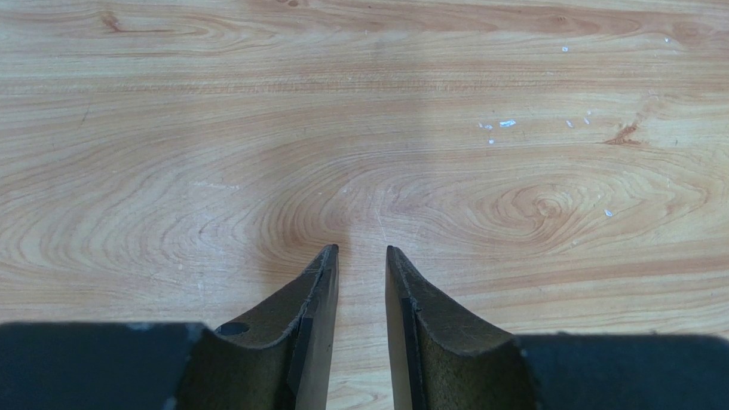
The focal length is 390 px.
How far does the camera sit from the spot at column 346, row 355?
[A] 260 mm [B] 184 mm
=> B
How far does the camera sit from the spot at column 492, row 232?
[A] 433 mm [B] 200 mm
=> B
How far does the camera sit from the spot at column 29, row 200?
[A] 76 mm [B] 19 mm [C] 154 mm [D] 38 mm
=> C
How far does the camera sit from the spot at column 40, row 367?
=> 30 mm
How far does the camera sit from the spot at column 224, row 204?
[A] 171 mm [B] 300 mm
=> A
